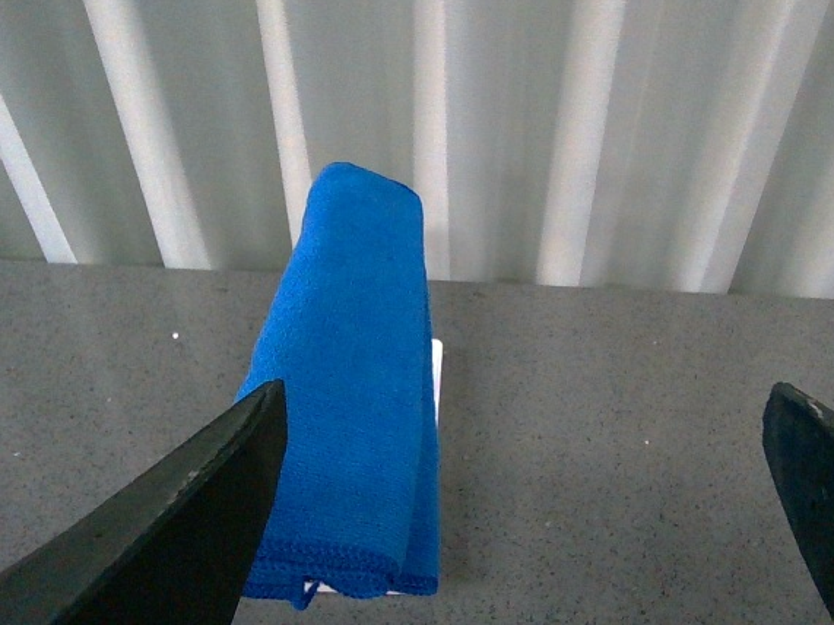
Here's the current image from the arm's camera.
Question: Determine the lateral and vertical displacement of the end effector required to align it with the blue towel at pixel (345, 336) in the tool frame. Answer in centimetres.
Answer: left: 7.2 centimetres, down: 10.7 centimetres

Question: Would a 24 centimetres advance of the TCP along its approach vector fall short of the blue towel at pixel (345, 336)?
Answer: no

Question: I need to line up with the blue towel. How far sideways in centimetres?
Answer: left: 7.2 centimetres

